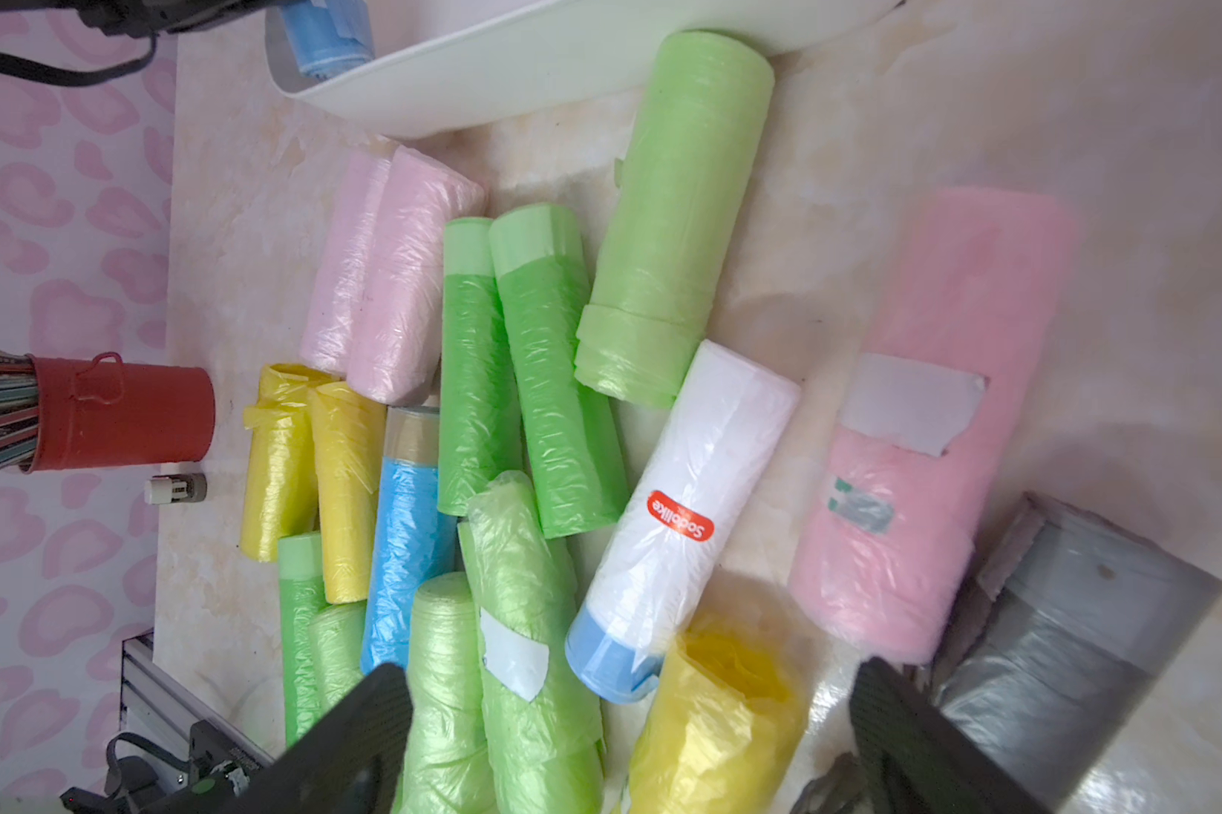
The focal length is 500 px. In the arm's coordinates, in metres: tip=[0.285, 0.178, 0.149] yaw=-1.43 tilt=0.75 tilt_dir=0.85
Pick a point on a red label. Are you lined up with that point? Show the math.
Red label: pixel (689, 523)
Where the gripper would land if it went straight down: (792, 560)
Error right in the picture ≈ -0.030 m
Error up in the picture ≈ 0.016 m
Picture right, in the arm's axes = (cos(yaw), sin(yaw)) = (cos(-1.43), sin(-1.43)) = (0.140, -0.990)
Picture up, in the arm's axes = (-sin(yaw), cos(yaw)) = (0.990, 0.140)
Move = error right × picture right + error up × picture up = -0.030 × (0.140, -0.990) + 0.016 × (0.990, 0.140) = (0.012, 0.032) m
Goal = tip + move = (0.285, 0.178) + (0.012, 0.032) = (0.297, 0.210) m
Length of the move = √(0.012² + 0.032²) = 0.034 m
Lined up (within 0.02 m)? 0.034 ≥ 0.02, so no
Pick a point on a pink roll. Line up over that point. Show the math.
Pink roll: pixel (951, 350)
Where the gripper would land if it went straight down: (792, 560)
Error right in the picture ≈ 0.057 m
Error up in the picture ≈ 0.070 m
Picture right, in the arm's axes = (cos(yaw), sin(yaw)) = (cos(-1.43), sin(-1.43)) = (0.140, -0.990)
Picture up, in the arm's axes = (-sin(yaw), cos(yaw)) = (0.990, 0.140)
Move = error right × picture right + error up × picture up = 0.057 × (0.140, -0.990) + 0.070 × (0.990, 0.140) = (0.077, -0.047) m
Goal = tip + move = (0.285, 0.178) + (0.077, -0.047) = (0.362, 0.131) m
Length of the move = √(0.077² + (-0.047)²) = 0.090 m
Lined up before the move (within 0.02 m)? 0.090 ≥ 0.02, so no
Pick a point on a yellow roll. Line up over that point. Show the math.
Yellow roll: pixel (347, 418)
Where the gripper would land if it went straight down: (792, 560)
Error right in the picture ≈ -0.257 m
Error up in the picture ≈ 0.059 m
Picture right, in the arm's axes = (cos(yaw), sin(yaw)) = (cos(-1.43), sin(-1.43)) = (0.140, -0.990)
Picture up, in the arm's axes = (-sin(yaw), cos(yaw)) = (0.990, 0.140)
Move = error right × picture right + error up × picture up = -0.257 × (0.140, -0.990) + 0.059 × (0.990, 0.140) = (0.022, 0.263) m
Goal = tip + move = (0.285, 0.178) + (0.022, 0.263) = (0.307, 0.441) m
Length of the move = √(0.022² + 0.263²) = 0.264 m
Lined up before the move (within 0.02 m)? 0.264 ≥ 0.02, so no
